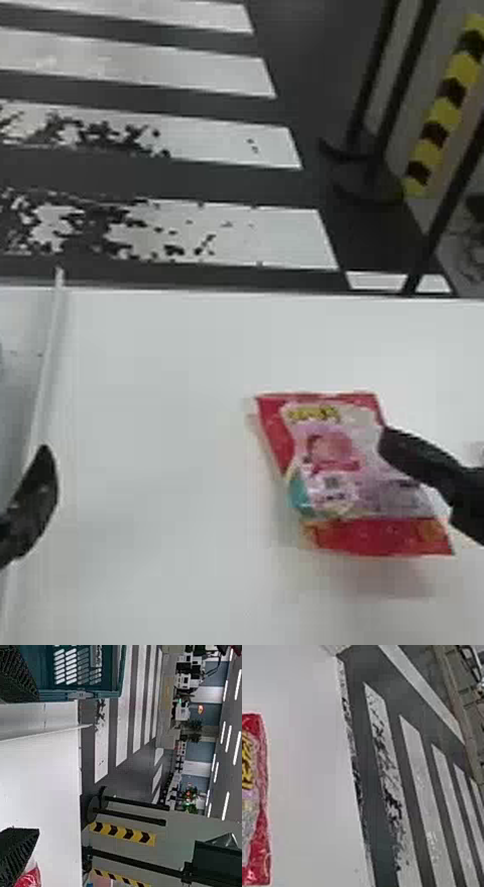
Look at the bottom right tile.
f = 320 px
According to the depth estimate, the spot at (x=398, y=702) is 363 cm from the camera.
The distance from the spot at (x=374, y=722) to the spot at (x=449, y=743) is 277 cm.
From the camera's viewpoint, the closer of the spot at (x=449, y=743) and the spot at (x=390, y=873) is the spot at (x=390, y=873).
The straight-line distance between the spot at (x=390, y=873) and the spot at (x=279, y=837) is 196 cm.
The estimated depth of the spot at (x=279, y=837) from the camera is 35 cm.
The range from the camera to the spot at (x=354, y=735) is 238 cm.
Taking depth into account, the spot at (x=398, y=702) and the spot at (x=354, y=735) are 141 cm apart.
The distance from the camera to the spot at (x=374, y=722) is 283 cm.
